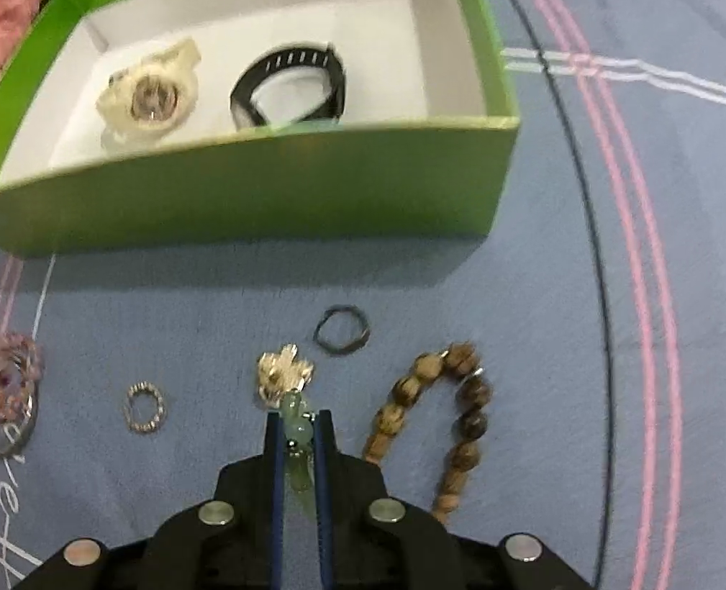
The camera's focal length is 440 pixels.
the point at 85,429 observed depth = 17.5 cm.
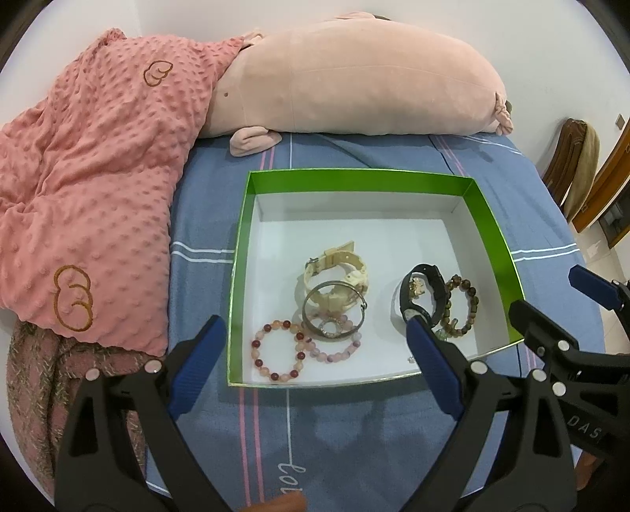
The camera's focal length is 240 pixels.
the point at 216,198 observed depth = 31.8 cm.
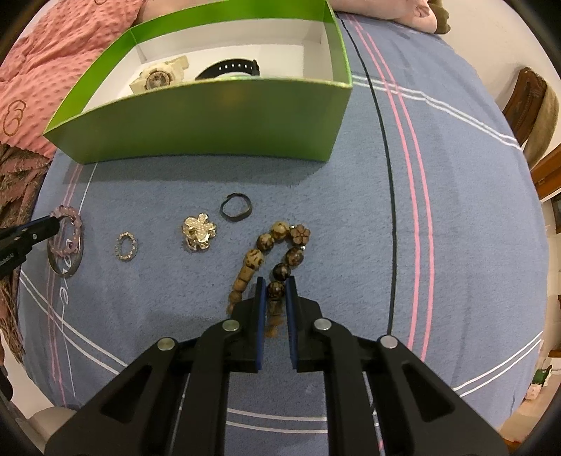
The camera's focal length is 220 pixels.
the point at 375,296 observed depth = 12.7 cm.
